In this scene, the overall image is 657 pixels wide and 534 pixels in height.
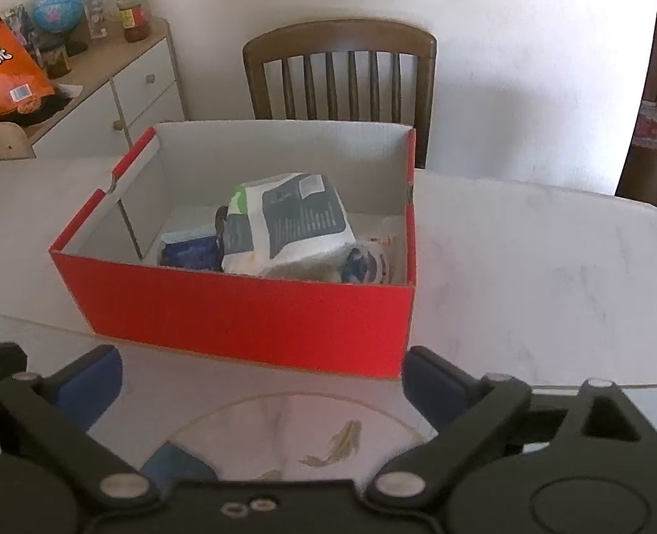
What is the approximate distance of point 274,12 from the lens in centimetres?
101.3

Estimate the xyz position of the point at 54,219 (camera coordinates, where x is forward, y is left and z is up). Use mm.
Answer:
(525, 350, 60)

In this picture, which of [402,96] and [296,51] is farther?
[402,96]

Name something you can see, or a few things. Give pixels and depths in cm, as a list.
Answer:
- red box (250, 316): 32.1 cm

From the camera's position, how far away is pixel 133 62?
931 millimetres

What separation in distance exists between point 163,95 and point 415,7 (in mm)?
670

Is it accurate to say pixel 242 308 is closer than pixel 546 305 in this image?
Yes

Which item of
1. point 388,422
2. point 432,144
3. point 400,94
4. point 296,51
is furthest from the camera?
point 432,144

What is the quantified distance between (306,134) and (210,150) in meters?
0.107

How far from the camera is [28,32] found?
0.899 meters

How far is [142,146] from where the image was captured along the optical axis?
1.449ft

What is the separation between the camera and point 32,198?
1.854 ft

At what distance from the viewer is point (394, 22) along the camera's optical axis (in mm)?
970

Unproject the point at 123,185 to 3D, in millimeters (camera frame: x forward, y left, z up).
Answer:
(411, 194, 77)

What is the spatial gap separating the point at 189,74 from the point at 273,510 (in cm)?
129.0

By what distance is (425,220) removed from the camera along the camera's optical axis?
1.608 feet

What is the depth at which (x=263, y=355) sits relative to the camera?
360mm

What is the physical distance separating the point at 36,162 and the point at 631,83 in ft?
4.464
